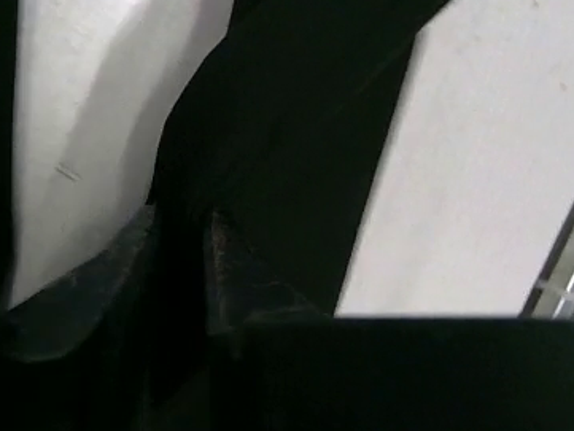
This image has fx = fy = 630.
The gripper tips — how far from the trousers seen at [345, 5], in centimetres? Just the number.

8.1

